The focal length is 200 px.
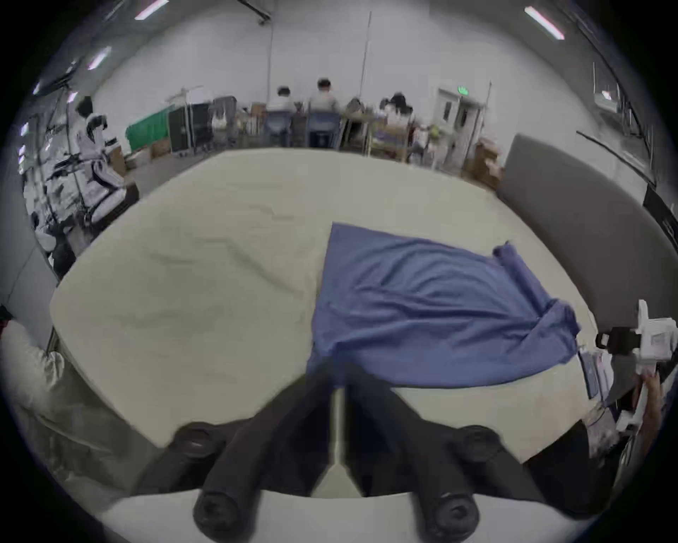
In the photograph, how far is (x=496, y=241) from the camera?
64.5 cm

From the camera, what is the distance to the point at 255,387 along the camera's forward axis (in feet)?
0.718

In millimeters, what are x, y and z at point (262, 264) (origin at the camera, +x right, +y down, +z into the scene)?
(-159, -17, 397)

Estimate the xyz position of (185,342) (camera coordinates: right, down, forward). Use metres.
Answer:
(-0.239, 0.108, 0.242)

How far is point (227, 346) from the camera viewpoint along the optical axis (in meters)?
0.254

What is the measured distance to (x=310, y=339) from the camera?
0.285 metres

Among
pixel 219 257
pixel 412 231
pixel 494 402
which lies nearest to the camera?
pixel 494 402

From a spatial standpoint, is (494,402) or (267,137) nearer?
(494,402)

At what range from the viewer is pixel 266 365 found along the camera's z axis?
0.804 ft

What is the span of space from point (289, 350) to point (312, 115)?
3129 mm

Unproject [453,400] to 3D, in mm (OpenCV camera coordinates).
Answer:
(166, 186, 223)

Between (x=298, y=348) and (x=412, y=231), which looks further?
(x=412, y=231)

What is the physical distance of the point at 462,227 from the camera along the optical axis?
0.677 meters

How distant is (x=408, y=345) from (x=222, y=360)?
0.890ft

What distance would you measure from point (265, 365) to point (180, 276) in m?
0.278

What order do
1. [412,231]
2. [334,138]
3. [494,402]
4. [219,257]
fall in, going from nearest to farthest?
[494,402] → [219,257] → [412,231] → [334,138]

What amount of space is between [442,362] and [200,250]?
1.797 feet

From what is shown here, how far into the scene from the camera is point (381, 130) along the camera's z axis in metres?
2.330

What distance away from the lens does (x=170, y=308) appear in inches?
10.93

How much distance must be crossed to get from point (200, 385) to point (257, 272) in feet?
0.773

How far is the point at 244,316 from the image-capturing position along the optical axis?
0.298m

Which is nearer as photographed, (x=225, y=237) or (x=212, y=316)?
(x=212, y=316)

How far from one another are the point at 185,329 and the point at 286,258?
9.64 inches
